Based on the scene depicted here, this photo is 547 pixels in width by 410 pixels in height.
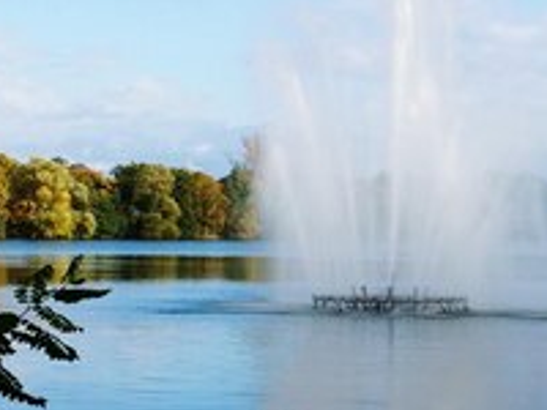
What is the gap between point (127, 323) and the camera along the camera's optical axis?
3310 centimetres

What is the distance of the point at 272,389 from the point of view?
20953 mm

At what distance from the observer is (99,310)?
37.8 meters

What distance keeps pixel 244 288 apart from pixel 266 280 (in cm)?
657

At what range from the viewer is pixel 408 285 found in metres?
41.8

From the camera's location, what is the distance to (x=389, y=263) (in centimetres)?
4097

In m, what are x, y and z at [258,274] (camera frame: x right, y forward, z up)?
(-0.65, 62.94, -3.16)

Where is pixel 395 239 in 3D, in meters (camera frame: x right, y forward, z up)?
(3.49, 39.53, -0.98)

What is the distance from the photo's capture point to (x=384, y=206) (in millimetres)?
40558

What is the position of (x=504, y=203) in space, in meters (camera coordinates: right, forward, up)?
(7.29, 43.32, 0.04)

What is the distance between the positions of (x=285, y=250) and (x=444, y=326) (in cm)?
1523

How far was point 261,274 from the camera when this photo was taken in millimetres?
62772

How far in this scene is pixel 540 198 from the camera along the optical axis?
144ft

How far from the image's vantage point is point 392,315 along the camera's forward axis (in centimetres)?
3464

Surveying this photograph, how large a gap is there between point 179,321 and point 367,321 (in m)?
4.62

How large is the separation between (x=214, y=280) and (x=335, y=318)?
23.6m
